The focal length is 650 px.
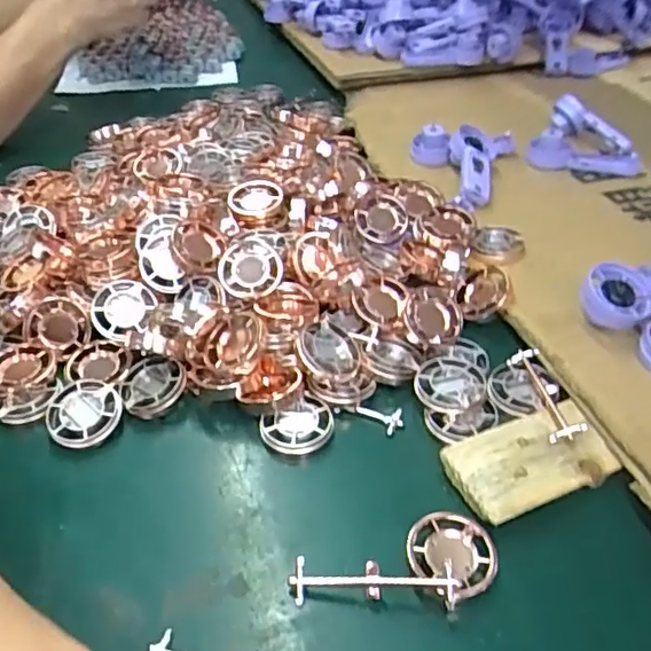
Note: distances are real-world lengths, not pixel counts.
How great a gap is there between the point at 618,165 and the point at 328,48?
1.240 feet

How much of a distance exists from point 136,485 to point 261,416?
0.242ft

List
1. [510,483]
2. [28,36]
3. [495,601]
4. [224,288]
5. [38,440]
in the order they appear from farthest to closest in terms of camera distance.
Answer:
[28,36], [224,288], [38,440], [510,483], [495,601]

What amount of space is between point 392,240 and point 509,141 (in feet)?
0.655

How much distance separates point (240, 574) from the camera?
29.4 cm

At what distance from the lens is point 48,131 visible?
0.719 metres

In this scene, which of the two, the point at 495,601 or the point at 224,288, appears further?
the point at 224,288

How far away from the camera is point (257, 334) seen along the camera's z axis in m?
0.367

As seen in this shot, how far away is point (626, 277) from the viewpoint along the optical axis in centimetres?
38.2

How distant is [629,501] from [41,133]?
669 millimetres

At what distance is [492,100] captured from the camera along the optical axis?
2.311 feet

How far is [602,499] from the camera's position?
318mm

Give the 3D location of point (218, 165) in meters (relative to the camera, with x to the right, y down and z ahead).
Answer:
(-0.087, -0.129, 0.525)

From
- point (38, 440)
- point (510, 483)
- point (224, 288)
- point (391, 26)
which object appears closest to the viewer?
point (510, 483)

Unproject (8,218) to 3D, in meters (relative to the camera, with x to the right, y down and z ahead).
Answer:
(-0.245, -0.083, 0.502)

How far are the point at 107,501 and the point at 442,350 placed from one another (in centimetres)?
20.3

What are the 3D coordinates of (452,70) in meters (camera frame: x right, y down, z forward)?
(0.142, -0.285, 0.725)

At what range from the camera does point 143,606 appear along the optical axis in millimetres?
281

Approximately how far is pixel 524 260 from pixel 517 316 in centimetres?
6.2

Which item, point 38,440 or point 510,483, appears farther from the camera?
point 38,440

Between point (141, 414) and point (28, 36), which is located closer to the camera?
point (141, 414)

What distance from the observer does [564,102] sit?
59.4cm

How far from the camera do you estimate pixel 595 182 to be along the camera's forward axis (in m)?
0.546
